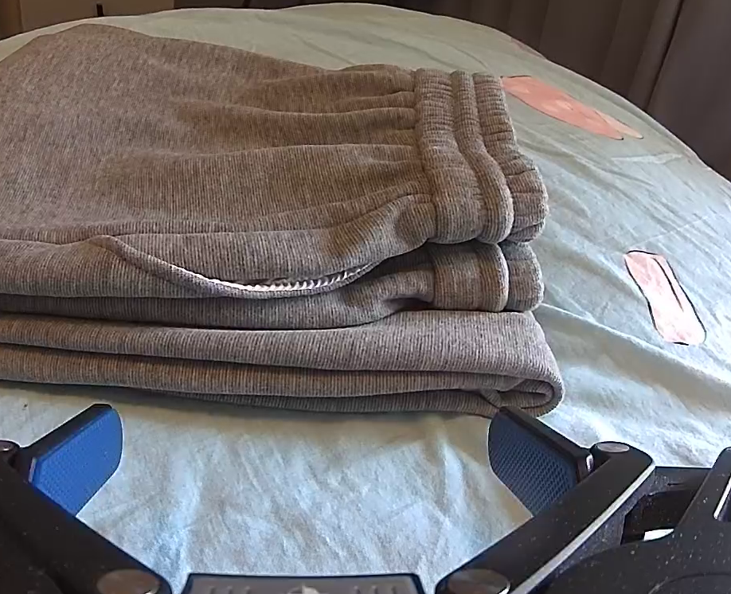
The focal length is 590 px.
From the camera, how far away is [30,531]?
62 millimetres

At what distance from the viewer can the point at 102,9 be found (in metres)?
1.209

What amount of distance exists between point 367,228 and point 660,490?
0.173 metres

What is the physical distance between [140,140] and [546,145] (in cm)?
31.0

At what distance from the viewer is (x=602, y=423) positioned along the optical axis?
242 millimetres

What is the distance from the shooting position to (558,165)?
430 mm

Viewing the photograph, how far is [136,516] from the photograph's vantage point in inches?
7.28

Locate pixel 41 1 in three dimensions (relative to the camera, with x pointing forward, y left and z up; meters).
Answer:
(1.116, 0.739, 0.685)

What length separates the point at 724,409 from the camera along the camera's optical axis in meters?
0.253

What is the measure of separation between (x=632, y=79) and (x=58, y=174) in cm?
121.5

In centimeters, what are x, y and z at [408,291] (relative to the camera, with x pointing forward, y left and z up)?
(24.8, -1.8, 0.2)

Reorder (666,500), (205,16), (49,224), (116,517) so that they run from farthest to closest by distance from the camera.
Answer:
(205,16) > (49,224) > (116,517) > (666,500)

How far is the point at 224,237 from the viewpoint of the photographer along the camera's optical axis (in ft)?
0.722

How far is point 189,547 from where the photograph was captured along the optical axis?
18.0 cm

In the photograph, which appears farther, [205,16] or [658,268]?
[205,16]

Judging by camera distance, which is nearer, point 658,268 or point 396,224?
point 396,224

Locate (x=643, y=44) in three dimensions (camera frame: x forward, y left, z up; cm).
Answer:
(108.1, -59.7, 51.6)

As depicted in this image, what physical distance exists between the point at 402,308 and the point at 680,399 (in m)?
0.144

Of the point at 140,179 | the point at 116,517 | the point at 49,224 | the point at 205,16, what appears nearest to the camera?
the point at 116,517

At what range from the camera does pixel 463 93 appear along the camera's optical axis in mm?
320

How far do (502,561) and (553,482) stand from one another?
45mm

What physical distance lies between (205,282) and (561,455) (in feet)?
0.466

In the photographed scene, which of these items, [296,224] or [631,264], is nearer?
[296,224]
